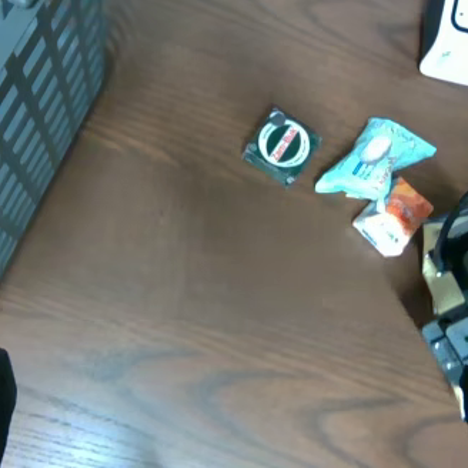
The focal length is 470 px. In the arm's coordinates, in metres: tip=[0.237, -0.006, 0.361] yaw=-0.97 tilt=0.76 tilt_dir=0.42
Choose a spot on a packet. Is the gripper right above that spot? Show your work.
Packet: at (391, 149)
Going straight down, the gripper lands at: (167, 354)
Offset right in the image ≈ 0.226 m
Offset up in the image ≈ 0.211 m
Image right, in the arm's axes = (cos(yaw), sin(yaw)) = (cos(-0.97), sin(-0.97)) = (0.565, -0.825)
Image up, in the arm's axes = (-sin(yaw), cos(yaw)) = (0.825, 0.565)
Move = offset right × image right + offset up × image up = 0.226 × (0.565, -0.825) + 0.211 × (0.825, 0.565) = (0.302, -0.067) m
Target = tip + move = (0.237, -0.006) + (0.302, -0.067) = (0.539, -0.073) m
Distance to move = √(0.302² + (-0.067)²) = 0.309 m
Lined up (within 0.02 m)? 0.309 ≥ 0.02, so no
